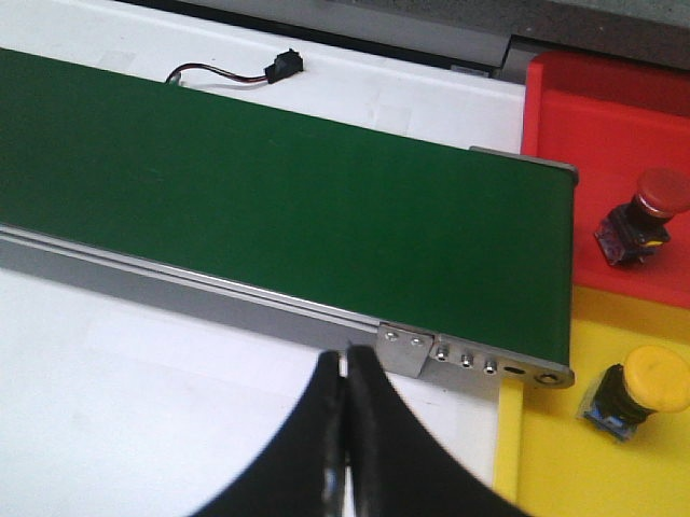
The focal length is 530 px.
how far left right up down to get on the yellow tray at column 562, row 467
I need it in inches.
right: 5.3 inches, down: 7.0 inches
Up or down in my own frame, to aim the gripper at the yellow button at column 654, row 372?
down
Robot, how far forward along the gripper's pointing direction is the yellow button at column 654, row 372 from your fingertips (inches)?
6.1 inches
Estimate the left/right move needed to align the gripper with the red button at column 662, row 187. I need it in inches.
right: 8.3 inches
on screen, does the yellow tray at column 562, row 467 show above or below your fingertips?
below
